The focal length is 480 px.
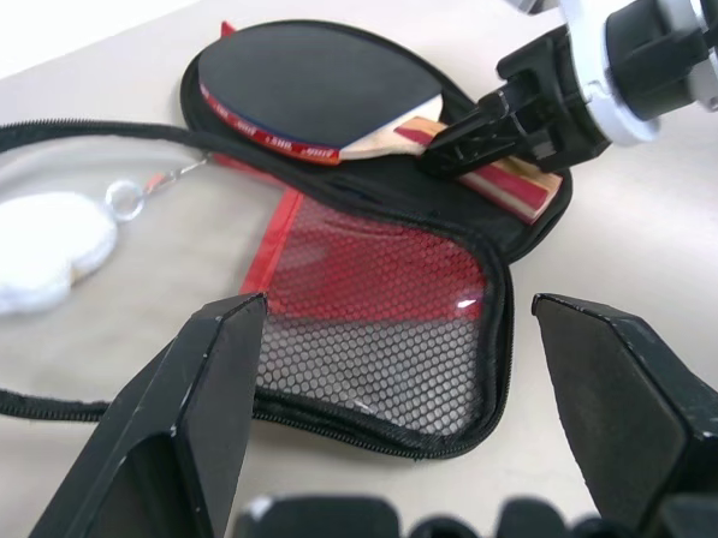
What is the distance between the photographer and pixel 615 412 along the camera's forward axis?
0.072 meters

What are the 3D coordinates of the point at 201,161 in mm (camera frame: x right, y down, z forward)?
(-93, -64, 282)

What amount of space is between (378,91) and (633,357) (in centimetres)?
27.8

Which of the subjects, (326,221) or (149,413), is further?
(326,221)

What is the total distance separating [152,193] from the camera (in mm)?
266

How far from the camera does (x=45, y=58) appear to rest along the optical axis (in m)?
0.344

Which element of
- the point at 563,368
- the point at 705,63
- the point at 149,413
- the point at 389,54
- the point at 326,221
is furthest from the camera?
the point at 389,54

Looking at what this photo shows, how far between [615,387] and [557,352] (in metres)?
0.022

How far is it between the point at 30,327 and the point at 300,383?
129mm

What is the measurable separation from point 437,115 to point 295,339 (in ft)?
0.582

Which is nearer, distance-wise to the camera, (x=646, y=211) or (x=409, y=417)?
(x=409, y=417)

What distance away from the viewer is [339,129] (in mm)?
285

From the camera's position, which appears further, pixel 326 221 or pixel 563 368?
pixel 326 221

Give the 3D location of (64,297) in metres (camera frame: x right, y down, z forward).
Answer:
(-0.136, 0.013, 0.218)

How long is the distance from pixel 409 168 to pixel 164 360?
22.8 cm

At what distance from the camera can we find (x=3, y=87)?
1.052ft

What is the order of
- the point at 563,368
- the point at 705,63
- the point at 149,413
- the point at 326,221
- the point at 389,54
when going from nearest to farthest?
the point at 149,413, the point at 563,368, the point at 705,63, the point at 326,221, the point at 389,54

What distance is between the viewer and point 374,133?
283 mm

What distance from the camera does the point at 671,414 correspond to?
0.062 meters

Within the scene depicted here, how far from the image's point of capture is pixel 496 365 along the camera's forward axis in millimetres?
199

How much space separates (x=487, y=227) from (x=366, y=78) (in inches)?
5.65

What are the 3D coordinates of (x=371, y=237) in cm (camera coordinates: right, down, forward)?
(0.6, -1.6, 23.3)

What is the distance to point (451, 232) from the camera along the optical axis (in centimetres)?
23.5
